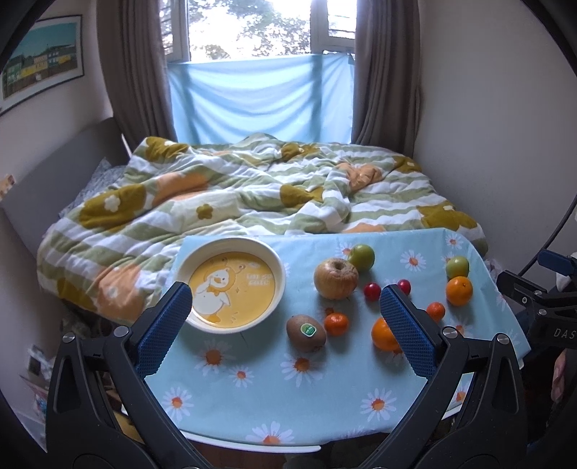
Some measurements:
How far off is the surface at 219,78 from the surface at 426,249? around 1.548 m
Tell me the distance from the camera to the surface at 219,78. around 1.257 m
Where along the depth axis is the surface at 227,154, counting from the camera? around 1.018 m
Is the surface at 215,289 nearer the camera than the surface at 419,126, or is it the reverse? the surface at 215,289
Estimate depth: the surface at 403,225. around 0.689 m
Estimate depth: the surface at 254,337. around 0.309 m
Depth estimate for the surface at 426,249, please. around 0.432 m
